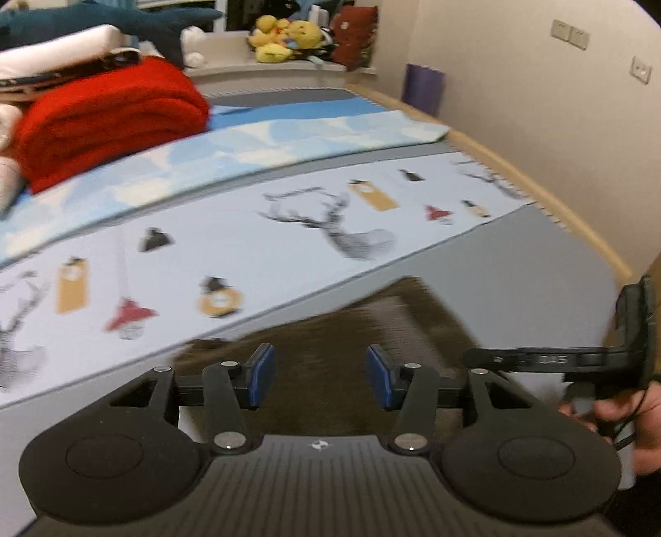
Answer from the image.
Q: hey which is further back, pixel x=147, y=357 or pixel x=174, y=39
Tell me briefly.
A: Pixel x=174, y=39 is further.
Q: hey which is further back, pixel x=558, y=236 or pixel x=531, y=360
Tell me briefly.
A: Pixel x=558, y=236 is further.
Q: hey which is further back, pixel x=513, y=54 or pixel x=219, y=162
Tell me briefly.
A: Pixel x=513, y=54 is further.
Q: how far away is pixel x=317, y=295 from the camera in this shot
I need it in centimeters. Tell me briefly.
A: Somewhere near 42.5 cm.
